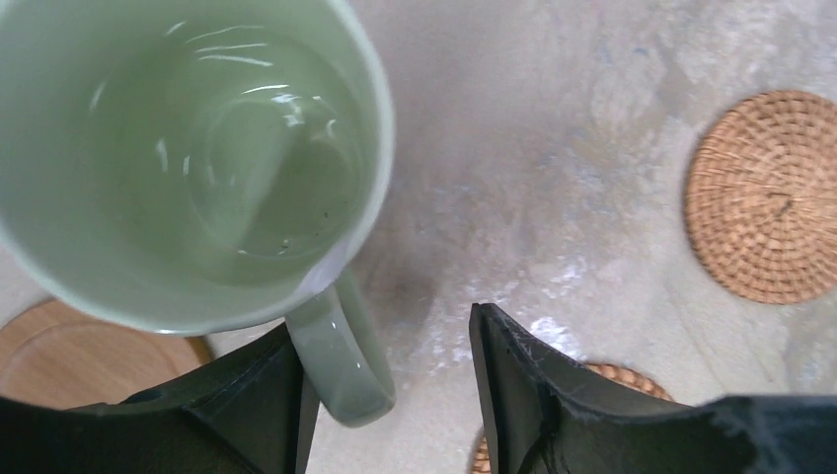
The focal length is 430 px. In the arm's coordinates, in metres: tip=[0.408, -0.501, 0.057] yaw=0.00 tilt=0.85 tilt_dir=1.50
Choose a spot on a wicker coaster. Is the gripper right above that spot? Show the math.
Wicker coaster: at (762, 173)
Spot straight below the gripper: (399, 300)
Gap right in the image ≈ 0.167 m
Gap up in the image ≈ 0.058 m
Image right, in the arm's axes = (cos(yaw), sin(yaw)) = (cos(0.00), sin(0.00)) = (1.000, 0.000)
Image up, in the arm's axes = (-sin(yaw), cos(yaw)) = (0.000, 1.000)
Move = gap right · image right + gap up · image up = 0.167 · (1.000, 0.000) + 0.058 · (0.000, 1.000) = (0.167, 0.058) m
Goal = tip + move = (0.408, -0.501) + (0.167, 0.058) = (0.575, -0.443) m
Distance to move = √(0.167² + 0.058²) = 0.177 m
Lined up (within 0.02 m)? 0.177 ≥ 0.02, so no
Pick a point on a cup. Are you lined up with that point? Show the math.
Cup: at (94, 259)
Spot straight below the gripper: (399, 300)
Gap right in the image ≈ -0.072 m
Gap up in the image ≈ 0.019 m
Image right, in the arm's axes = (cos(yaw), sin(yaw)) = (cos(0.00), sin(0.00)) = (1.000, 0.000)
Image up, in the arm's axes = (-sin(yaw), cos(yaw)) = (0.000, 1.000)
Move = gap right · image right + gap up · image up = -0.072 · (1.000, 0.000) + 0.019 · (0.000, 1.000) = (-0.072, 0.019) m
Goal = tip + move = (0.408, -0.501) + (-0.072, 0.019) = (0.336, -0.482) m
Distance to move = √((-0.072)² + 0.019²) = 0.074 m
Lined up (within 0.02 m)? 0.074 ≥ 0.02, so no
